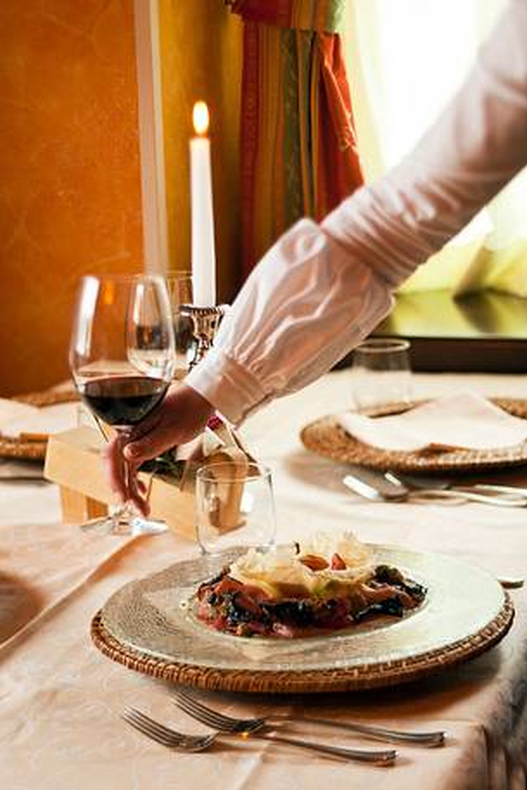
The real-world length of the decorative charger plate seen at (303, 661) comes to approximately 33 cm.
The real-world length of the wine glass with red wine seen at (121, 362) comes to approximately 22 cm.
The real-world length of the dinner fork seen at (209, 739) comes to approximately 21 cm.
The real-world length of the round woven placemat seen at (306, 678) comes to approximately 30 cm.
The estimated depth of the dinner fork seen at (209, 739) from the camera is 158 cm.
